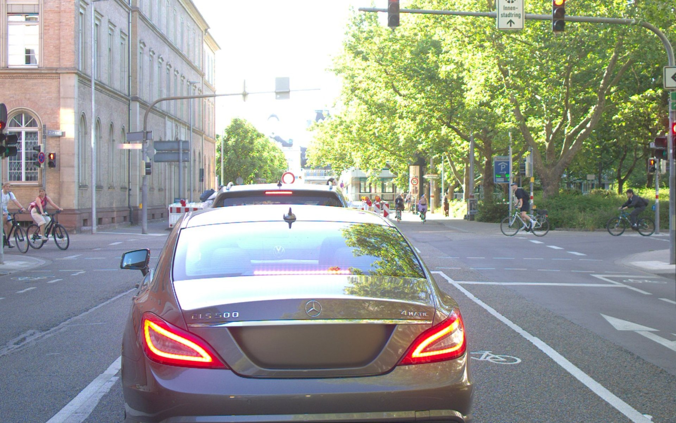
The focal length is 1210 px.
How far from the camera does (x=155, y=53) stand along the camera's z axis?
59548 mm

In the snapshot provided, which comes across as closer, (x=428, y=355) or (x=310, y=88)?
(x=428, y=355)

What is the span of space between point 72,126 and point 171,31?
823 inches

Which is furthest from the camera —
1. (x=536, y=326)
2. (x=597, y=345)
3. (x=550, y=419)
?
(x=536, y=326)

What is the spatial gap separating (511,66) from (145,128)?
1748 cm

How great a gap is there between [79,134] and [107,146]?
545cm

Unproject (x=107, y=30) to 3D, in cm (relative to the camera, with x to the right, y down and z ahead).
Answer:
(-937, -717, 4950)

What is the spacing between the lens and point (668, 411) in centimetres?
863

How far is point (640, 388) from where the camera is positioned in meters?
9.66

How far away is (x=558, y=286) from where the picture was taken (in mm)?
20644

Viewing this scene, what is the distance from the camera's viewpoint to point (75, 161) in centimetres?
4427

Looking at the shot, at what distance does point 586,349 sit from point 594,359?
0.72 meters

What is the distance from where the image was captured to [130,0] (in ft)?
176

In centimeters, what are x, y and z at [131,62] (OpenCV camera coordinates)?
(-916, -642, 5403)

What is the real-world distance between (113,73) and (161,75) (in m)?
11.2

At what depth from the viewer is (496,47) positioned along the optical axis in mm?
50431

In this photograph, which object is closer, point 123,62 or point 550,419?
point 550,419

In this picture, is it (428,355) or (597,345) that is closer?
(428,355)

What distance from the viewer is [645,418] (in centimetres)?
833

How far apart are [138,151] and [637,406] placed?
48.8 m

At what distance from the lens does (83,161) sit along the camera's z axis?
1744 inches

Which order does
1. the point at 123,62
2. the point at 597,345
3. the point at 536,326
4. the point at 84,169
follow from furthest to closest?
the point at 123,62
the point at 84,169
the point at 536,326
the point at 597,345

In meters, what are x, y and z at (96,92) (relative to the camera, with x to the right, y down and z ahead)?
(-9.23, -4.41, 46.61)
